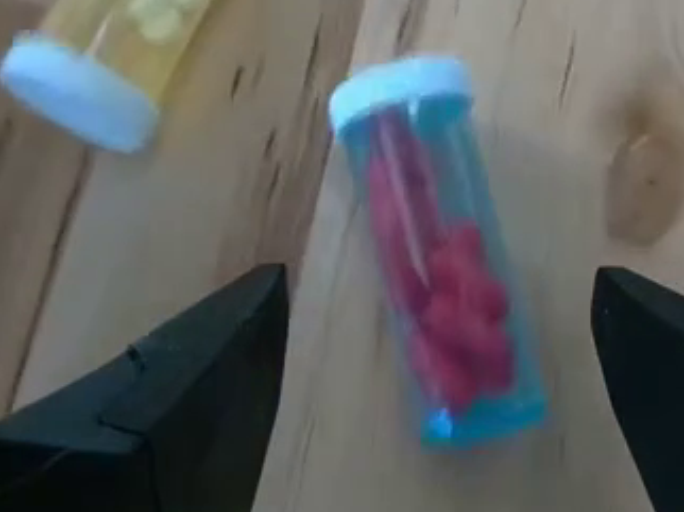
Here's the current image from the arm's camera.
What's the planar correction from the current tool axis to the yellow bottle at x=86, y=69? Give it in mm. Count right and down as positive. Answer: -61, -34
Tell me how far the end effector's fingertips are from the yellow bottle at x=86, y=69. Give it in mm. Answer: 72
